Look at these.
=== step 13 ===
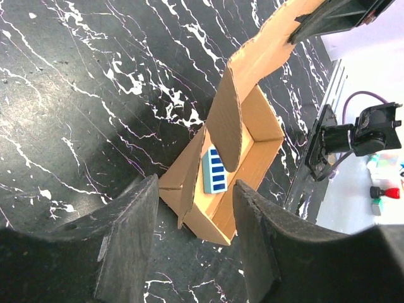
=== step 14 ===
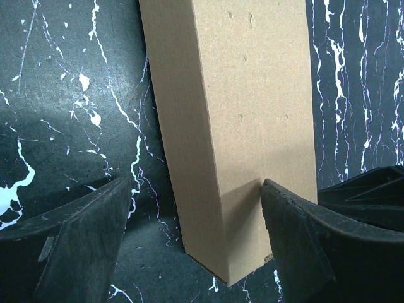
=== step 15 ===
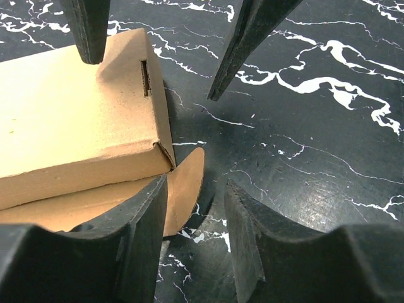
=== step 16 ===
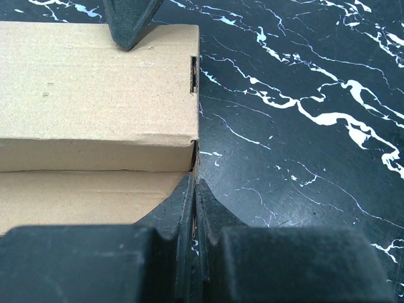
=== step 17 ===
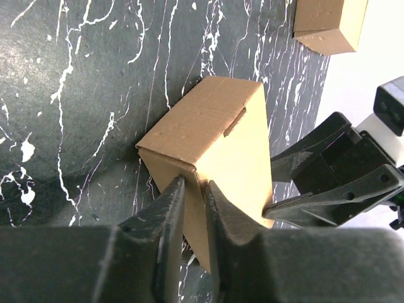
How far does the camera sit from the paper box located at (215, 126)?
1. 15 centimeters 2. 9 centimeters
1. 15 centimeters

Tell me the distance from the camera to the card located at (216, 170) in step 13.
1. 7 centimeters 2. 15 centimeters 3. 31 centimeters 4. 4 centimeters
3. 31 centimeters

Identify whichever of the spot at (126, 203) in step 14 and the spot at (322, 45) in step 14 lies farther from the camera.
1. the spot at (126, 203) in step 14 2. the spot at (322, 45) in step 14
2. the spot at (322, 45) in step 14

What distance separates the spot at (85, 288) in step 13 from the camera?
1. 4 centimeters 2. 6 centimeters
2. 6 centimeters

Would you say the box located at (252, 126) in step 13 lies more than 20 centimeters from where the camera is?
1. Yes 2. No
1. Yes

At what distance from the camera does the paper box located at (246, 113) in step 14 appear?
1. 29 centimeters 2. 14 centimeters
2. 14 centimeters

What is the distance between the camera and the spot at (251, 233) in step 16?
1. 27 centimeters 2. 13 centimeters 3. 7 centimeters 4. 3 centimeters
4. 3 centimeters

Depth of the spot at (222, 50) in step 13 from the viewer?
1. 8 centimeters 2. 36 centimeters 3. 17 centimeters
2. 36 centimeters

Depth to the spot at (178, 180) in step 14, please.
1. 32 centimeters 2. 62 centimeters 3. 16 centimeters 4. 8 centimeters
3. 16 centimeters

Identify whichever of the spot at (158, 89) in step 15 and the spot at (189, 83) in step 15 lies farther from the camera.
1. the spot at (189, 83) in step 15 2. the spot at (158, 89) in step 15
1. the spot at (189, 83) in step 15

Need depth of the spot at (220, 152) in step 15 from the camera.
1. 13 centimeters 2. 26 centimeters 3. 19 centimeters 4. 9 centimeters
3. 19 centimeters

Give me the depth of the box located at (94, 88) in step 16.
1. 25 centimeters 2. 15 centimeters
2. 15 centimeters

